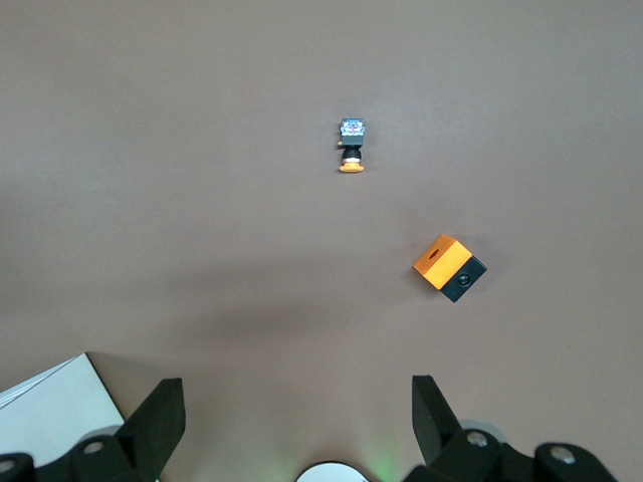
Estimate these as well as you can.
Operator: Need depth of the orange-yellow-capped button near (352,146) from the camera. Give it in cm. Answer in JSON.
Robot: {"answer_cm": 59.3}
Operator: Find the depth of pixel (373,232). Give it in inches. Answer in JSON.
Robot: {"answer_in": 25.1}
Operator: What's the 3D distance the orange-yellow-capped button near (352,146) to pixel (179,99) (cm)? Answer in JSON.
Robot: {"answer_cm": 28.3}
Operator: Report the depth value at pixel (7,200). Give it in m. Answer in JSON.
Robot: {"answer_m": 0.641}
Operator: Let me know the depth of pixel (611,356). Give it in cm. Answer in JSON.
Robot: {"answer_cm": 66.1}
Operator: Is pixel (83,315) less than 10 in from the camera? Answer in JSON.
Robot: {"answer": false}
